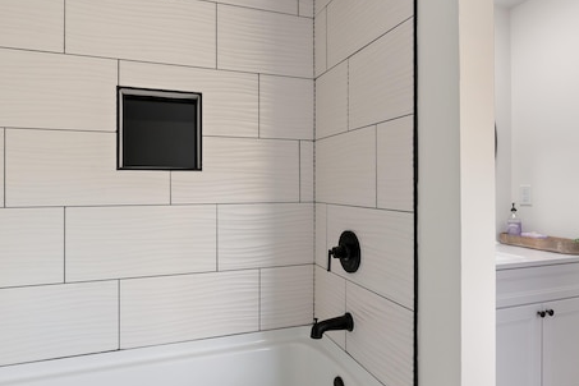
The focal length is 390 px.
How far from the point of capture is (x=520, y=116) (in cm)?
243

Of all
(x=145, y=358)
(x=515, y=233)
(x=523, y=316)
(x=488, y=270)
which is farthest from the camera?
(x=515, y=233)

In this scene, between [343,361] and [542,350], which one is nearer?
[343,361]

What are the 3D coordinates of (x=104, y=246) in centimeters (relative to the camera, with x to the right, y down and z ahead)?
(-68, 19, 143)

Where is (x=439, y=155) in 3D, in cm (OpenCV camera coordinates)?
(38, -10, 99)

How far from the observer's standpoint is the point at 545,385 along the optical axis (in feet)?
6.25

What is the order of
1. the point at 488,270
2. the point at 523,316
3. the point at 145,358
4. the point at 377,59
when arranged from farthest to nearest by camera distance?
the point at 523,316 > the point at 145,358 > the point at 377,59 > the point at 488,270

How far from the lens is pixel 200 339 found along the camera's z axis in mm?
1570

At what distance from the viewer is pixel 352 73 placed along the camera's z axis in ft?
4.52

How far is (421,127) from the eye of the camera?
41.3 inches

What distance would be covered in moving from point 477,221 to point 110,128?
4.10 feet

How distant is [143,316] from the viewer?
1.49 meters

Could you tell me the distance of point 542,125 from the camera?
7.58ft

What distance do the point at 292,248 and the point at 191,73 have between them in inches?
32.9

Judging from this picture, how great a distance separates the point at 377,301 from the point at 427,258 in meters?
0.29

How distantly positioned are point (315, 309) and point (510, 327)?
2.98 feet

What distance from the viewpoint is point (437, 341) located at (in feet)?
3.30

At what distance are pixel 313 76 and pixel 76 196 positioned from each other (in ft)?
3.48

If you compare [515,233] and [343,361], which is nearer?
[343,361]

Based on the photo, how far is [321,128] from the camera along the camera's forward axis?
64.4 inches

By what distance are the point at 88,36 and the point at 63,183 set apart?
540 mm

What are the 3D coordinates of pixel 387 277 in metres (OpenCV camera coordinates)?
(0.30, 0.26, 1.20)

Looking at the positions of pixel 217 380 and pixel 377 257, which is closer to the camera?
pixel 377 257
